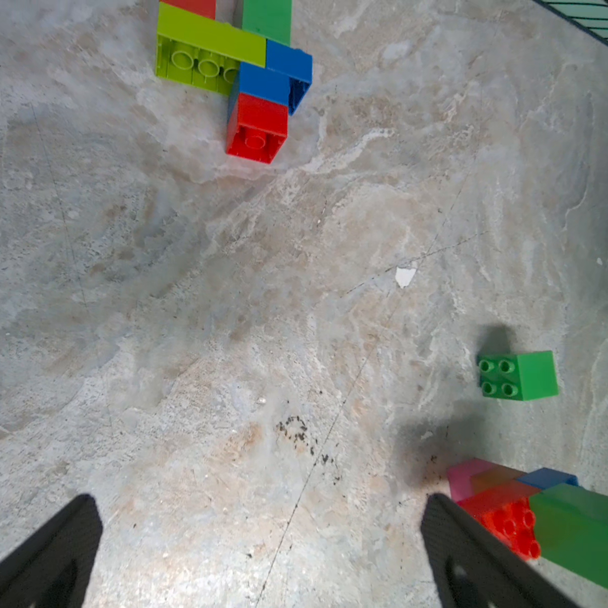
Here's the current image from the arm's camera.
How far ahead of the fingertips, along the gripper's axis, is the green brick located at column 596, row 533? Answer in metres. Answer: 0.044 meters
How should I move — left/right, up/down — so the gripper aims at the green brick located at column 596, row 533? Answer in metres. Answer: 0.171 meters to the right and 0.085 meters down
